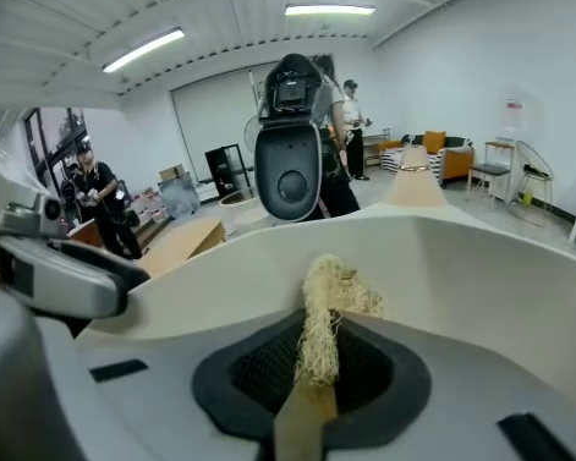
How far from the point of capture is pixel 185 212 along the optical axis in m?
3.540

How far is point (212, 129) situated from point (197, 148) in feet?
1.729

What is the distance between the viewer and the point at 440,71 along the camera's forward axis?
5.240ft

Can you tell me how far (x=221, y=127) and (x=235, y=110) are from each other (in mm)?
447

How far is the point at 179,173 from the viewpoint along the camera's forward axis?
139.55 inches

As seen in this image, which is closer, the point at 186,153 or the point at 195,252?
the point at 195,252

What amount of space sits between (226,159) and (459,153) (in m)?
3.688

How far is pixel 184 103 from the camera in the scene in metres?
3.181

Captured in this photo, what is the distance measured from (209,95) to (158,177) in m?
2.044

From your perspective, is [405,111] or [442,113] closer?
[442,113]

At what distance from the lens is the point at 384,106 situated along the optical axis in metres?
3.174

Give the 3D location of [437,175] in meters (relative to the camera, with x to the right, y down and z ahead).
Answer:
(1.930, -0.719, 1.880)

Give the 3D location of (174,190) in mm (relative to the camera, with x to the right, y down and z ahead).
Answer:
(-2200, -745, 3314)

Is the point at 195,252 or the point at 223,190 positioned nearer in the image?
the point at 195,252

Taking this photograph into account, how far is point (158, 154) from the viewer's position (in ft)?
11.405

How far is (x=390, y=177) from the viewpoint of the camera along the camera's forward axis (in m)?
2.772

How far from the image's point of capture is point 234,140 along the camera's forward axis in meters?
3.644

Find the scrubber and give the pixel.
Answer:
(328, 289)
